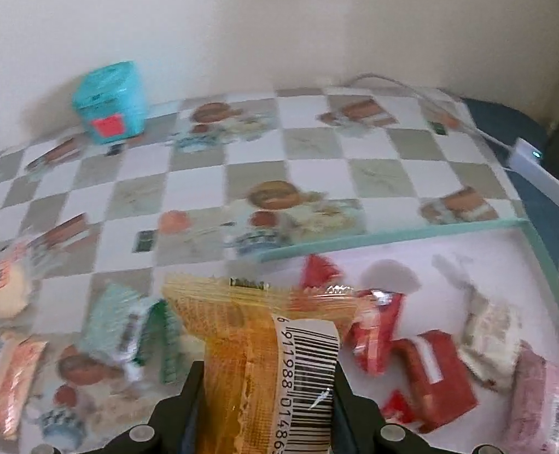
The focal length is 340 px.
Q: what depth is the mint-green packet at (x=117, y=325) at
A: About 23.0 cm
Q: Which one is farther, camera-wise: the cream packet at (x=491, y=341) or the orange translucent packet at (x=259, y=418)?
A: The cream packet
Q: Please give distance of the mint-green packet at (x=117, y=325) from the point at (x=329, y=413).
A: About 20.2 cm
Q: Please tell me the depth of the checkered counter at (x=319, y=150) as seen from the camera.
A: About 38.2 cm
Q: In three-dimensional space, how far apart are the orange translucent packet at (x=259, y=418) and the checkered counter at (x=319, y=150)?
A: About 33.8 cm
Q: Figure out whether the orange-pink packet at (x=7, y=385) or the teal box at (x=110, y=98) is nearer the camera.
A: The orange-pink packet
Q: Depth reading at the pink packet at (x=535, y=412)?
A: About 16.6 cm
